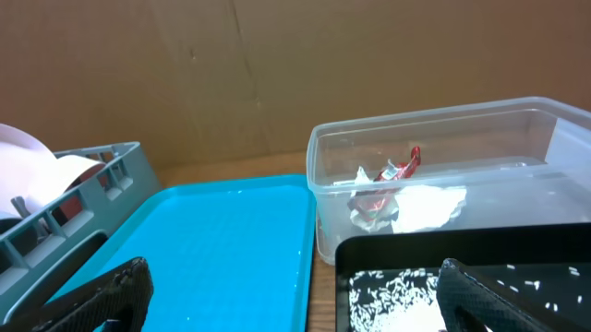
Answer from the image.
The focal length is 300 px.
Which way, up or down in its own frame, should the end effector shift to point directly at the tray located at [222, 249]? down
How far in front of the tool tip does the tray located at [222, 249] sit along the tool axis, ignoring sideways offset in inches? 9.3
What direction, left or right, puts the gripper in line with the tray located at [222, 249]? left
